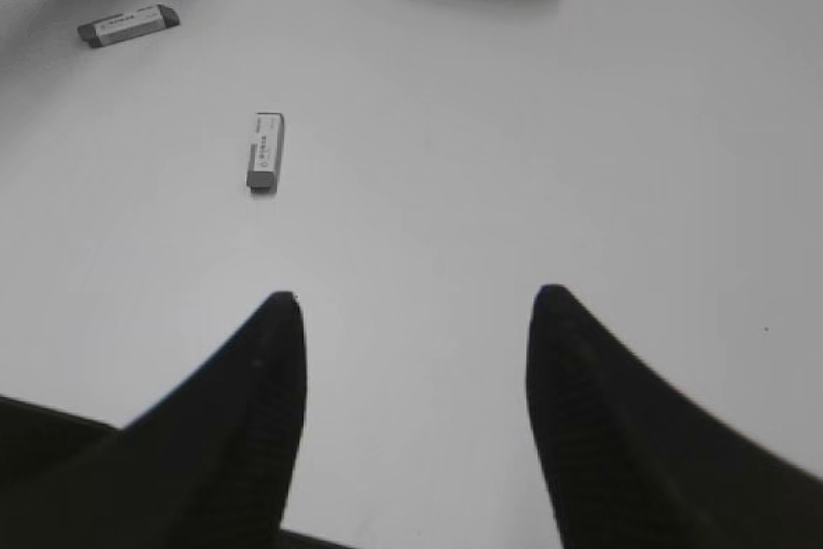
From the wrist camera's view, if the gripper slides right, is it moving toward or away from the eraser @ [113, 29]?
Away from

Which side of centre, right or left, is the only one the eraser is present in?
Left

